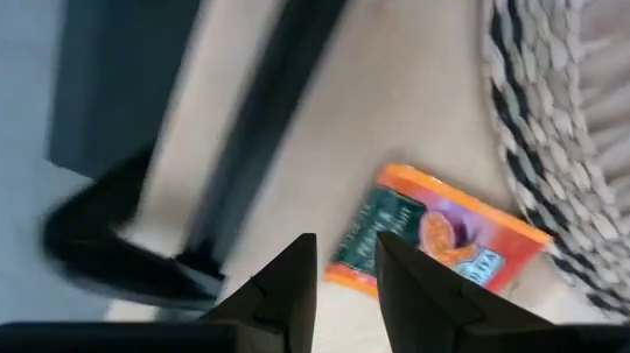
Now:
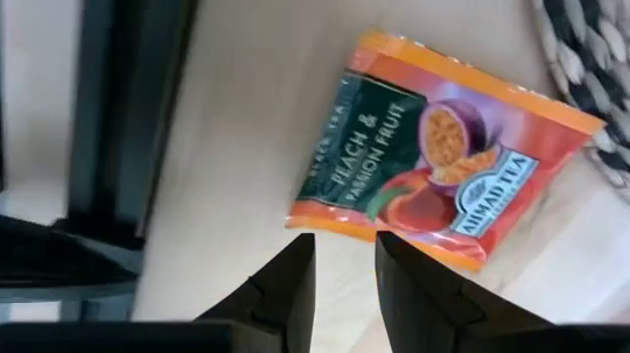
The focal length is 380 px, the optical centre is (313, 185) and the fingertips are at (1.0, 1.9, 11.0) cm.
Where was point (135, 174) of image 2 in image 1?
[227, 232]
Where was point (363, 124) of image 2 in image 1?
[382, 218]
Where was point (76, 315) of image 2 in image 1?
[167, 318]
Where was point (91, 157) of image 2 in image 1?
[205, 217]
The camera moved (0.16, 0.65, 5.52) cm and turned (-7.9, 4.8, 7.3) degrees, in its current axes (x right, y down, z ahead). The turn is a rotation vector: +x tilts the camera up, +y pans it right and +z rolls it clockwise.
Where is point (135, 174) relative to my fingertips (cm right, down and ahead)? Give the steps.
Same point in image 1: (227, 232)
Lens distortion: small
With the camera's turn undone = (227, 232) rotated by (7.9, -4.8, -7.3) degrees = (197, 193)
Disparity in x = 197 - 135 = 62 px
Pixels from centre = 197 - 313 = -116 px
Depth = (focal length * move right - pixels from centre * move ahead) / disparity = (380 * 0.16 - (-116) * 5.52) / 62 = (60.8 - (-640.32)) / 62 = 701.12 / 62 = 11.3 cm
Right of the camera = (x - centre x) * depth / focal length = (135 - 313) * 11.3 / 380 = -5.3 cm
Down from the camera = (y - centre y) * depth / focal length = (174 - 185) * 11.3 / 380 = -0.3 cm
From the fingertips = (right, down, depth) - fingertips = (-5.3, -0.3, 11.3) - (1.0, 1.9, 11.0) = (-6.3, -2.2, 0.3) cm
Between the fingers? no
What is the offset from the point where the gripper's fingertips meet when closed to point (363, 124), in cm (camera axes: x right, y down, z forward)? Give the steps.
Same point in image 1: (382, 218)
Lens distortion: small
With the camera's turn undone = (382, 218) rotated by (7.9, -4.8, -7.3) degrees = (350, 159)
Disparity in y = 159 - 124 = 35 px
Pixels from centre = 159 - 185 = -26 px
Depth = (focal length * move down - pixels from centre * move ahead) / disparity = (380 * 0.65 - (-26) * 5.52) / 35 = (247 - (-143.52)) / 35 = 390.52 / 35 = 11.2 cm
Right of the camera = (x - centre x) * depth / focal length = (363 - 313) * 11.2 / 380 = 1.5 cm
Down from the camera = (y - centre y) * depth / focal length = (124 - 185) * 11.2 / 380 = -1.8 cm
From the fingertips = (right, down, depth) - fingertips = (1.5, -1.8, 11.2) - (1.0, 1.9, 11.0) = (0.5, -3.7, 0.2) cm
Between the fingers? no
